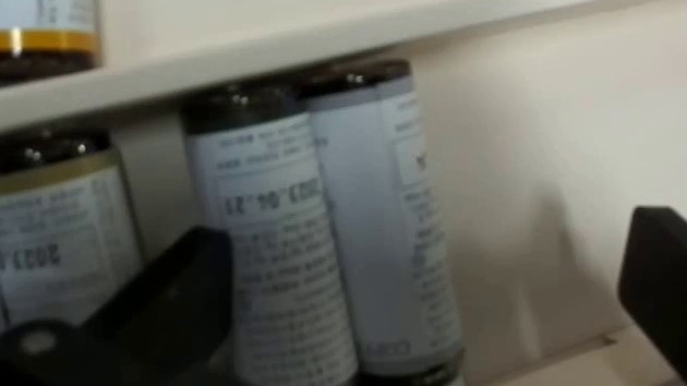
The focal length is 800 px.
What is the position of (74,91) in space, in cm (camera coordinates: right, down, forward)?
(-4.4, -1.7, 12.7)

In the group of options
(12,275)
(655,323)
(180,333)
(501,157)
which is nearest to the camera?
(180,333)

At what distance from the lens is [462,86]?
0.601 ft

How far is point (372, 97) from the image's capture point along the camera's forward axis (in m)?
0.153

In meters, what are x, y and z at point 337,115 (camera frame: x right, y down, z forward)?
(-0.001, -0.015, 0.152)

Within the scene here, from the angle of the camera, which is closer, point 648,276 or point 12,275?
point 12,275

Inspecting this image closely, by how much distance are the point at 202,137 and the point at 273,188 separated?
0.016 m

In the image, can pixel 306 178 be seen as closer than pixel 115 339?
No

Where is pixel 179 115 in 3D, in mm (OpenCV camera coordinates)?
(-32, -15, 150)

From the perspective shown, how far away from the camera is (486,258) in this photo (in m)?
0.190

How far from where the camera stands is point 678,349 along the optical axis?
149mm

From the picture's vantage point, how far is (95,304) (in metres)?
0.136

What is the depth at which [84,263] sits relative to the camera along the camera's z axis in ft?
0.440

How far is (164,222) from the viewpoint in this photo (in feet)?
0.503

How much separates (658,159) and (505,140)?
47 millimetres

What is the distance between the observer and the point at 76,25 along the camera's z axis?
13.0 centimetres

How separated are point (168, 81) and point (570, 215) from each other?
0.109 meters

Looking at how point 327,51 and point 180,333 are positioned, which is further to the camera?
point 327,51

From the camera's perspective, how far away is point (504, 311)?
19.3cm

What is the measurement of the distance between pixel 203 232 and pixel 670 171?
132 mm

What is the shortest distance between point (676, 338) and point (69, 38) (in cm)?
11.8

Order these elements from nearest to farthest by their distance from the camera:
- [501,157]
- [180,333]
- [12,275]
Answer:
[180,333] < [12,275] < [501,157]

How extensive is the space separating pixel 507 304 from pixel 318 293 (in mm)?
59
